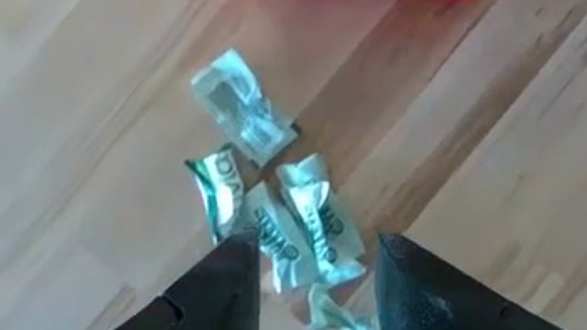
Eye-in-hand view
Find the true width of the packet at (258,128). No need to be exact. Answer: around 29 mm
how long the packet at (258,128) in real life
No need to be exact. Answer: around 60 mm
Where along the depth axis is the packet at (258,128), counting from the camera? No need to be exact. Answer: around 300 mm
